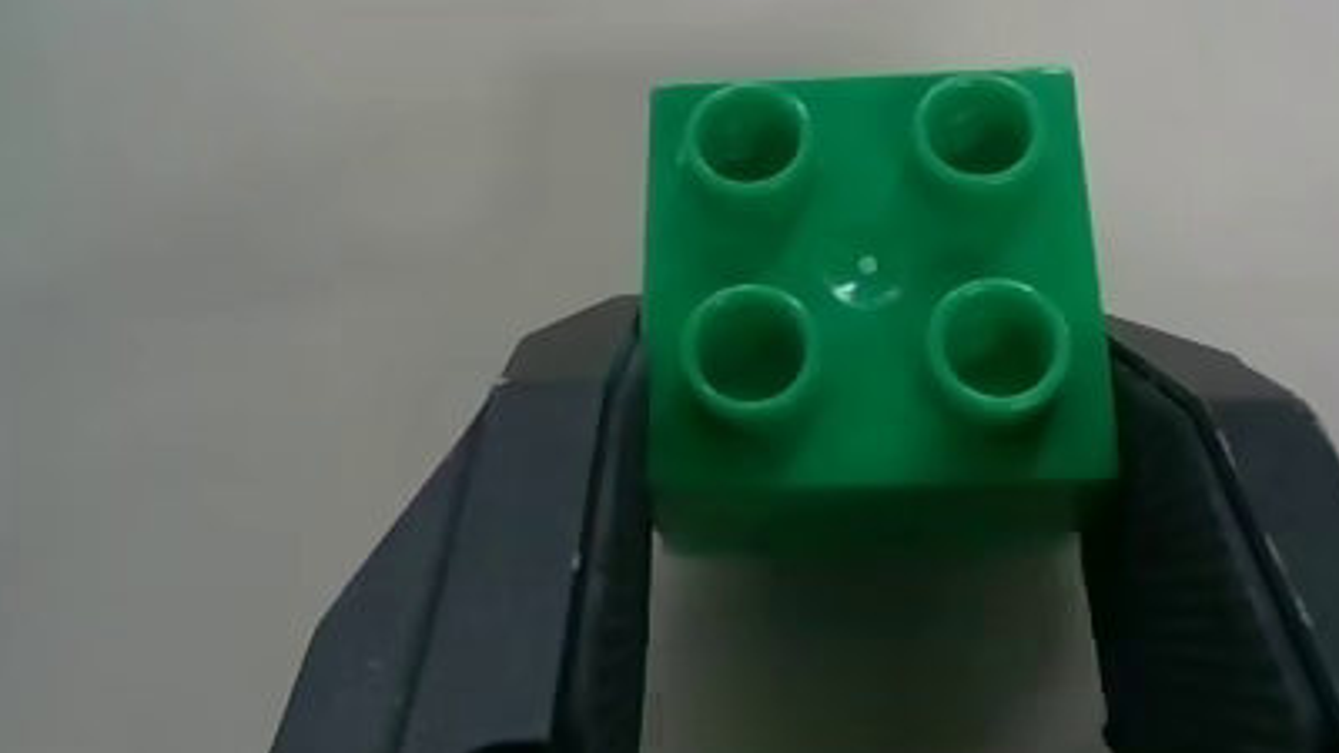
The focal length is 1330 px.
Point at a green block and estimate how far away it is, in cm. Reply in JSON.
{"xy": [878, 356], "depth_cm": 8.7}
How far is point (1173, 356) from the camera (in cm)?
8.5
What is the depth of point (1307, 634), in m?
0.064
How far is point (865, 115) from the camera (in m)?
0.093
